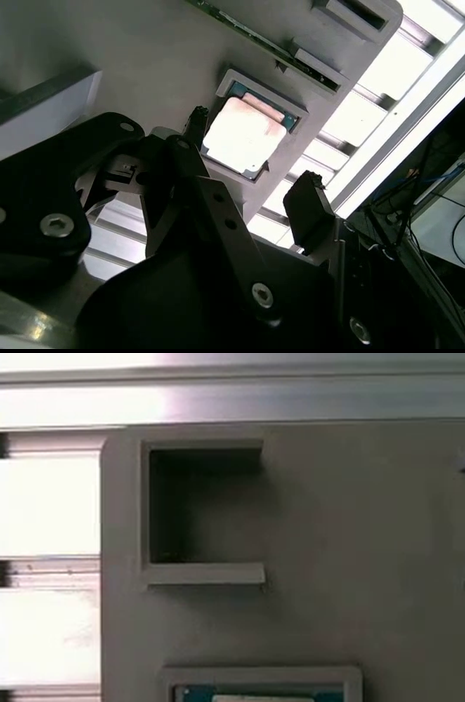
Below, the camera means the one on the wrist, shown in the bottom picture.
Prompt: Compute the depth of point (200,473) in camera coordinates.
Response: ~20.6 cm.

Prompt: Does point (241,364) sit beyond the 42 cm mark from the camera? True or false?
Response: False.

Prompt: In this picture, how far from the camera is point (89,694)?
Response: ~21.2 cm.

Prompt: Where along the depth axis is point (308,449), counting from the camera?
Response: ~20.9 cm.

